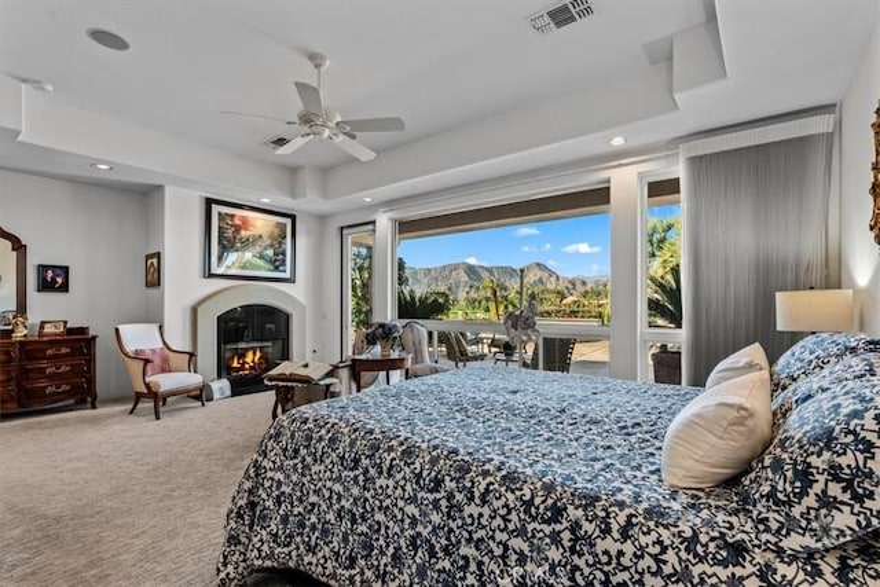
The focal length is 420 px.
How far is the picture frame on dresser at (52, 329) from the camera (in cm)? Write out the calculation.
Edge pixels: (38, 327), (67, 327)
True size ≈ 30.3 cm
Size in pixels = 67 - 38 = 29 px
Depth = focal length × true size / size in pixels = 420 × 30.3 / 29 = 438.8 cm
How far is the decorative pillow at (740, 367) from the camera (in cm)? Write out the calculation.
Edge pixels: (705, 383), (769, 364)
True size ≈ 28.5 cm
Size in pixels = √((769 - 705)² + (383 - 364)²) = 67 px
Depth = focal length × true size / size in pixels = 420 × 28.5 / 67 = 178.7 cm
